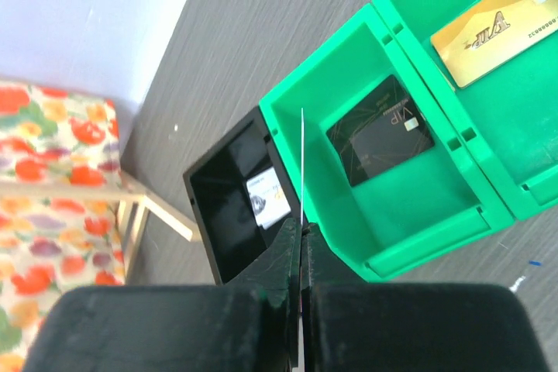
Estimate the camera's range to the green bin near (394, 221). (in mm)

The green bin near (394, 221) sits about 299 mm away.

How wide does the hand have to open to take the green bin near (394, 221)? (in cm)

Maybe 11.5 cm.

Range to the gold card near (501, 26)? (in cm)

24.9 cm or so.

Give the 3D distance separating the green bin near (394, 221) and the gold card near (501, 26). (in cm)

It's about 17.3 cm.

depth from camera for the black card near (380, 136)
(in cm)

The depth is 30.7 cm.

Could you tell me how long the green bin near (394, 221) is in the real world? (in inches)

I'd guess 7.1 in.

